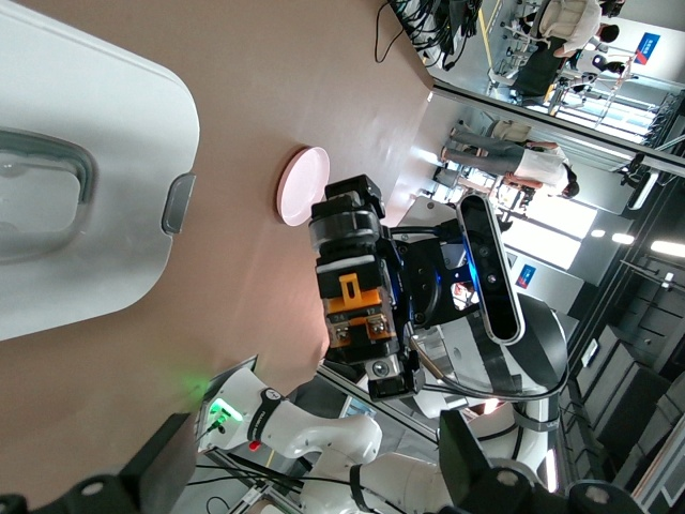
The switch at x=354, y=307 lies roughly 2.8 inches from the fingertips.
In the gripper's forward direction, the gap from the tips to the box at x=76, y=237 measures 7.2 inches.
Relative to the end effector, the box at x=76, y=237 falls on the left.
For the jaws to point directly at the box at x=76, y=237, the camera frame direction is up.
